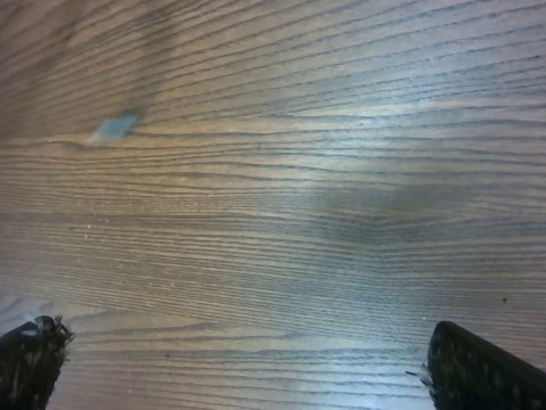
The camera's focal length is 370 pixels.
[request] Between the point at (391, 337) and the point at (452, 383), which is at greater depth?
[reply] The point at (391, 337)
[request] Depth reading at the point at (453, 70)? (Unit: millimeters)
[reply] Around 225 mm
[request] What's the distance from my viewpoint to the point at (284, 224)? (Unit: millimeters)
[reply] Around 273 mm
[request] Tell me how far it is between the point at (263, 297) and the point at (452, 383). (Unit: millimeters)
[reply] Around 208 mm
